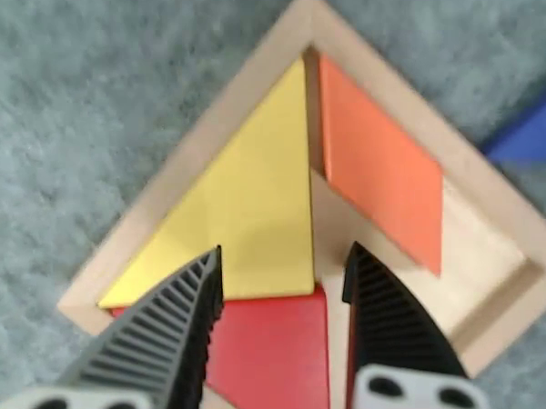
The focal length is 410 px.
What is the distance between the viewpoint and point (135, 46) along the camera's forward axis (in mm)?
107

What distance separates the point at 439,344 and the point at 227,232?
6.0 centimetres

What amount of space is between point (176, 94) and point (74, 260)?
0.06 m

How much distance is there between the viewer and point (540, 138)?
113mm

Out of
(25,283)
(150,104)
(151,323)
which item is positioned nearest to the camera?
(151,323)

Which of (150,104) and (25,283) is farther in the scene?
(25,283)

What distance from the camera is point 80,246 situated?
12.9cm

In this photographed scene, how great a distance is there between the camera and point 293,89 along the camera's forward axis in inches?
4.20

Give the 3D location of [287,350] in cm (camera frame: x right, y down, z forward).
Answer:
(0.4, 4.5, 13.0)

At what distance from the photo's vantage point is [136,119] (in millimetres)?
116

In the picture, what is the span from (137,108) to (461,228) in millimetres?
100

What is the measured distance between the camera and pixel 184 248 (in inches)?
4.70

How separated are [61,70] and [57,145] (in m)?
0.02

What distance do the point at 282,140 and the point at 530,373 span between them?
0.383 ft

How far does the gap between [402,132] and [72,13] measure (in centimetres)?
9.1

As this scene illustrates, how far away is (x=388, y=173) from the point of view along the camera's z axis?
0.375 ft

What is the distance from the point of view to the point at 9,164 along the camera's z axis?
0.12 metres

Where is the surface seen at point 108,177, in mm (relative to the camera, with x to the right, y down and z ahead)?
(-49, -8, 122)

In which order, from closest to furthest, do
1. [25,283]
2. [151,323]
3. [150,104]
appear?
[151,323] < [150,104] < [25,283]

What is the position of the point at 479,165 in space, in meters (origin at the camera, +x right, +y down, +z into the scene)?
(0.056, -0.011, 0.116)

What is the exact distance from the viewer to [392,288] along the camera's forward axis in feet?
0.34

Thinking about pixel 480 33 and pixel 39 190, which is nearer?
pixel 480 33

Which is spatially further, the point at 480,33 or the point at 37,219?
the point at 37,219
